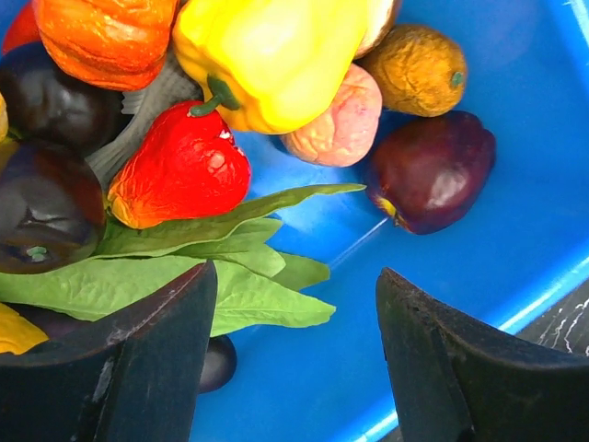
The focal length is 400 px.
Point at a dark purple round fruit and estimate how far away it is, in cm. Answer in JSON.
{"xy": [432, 161], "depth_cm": 22.4}
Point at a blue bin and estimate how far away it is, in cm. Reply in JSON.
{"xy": [557, 215], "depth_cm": 21.5}
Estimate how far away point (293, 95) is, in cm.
17.6
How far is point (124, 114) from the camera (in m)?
0.219
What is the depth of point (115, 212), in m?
0.207
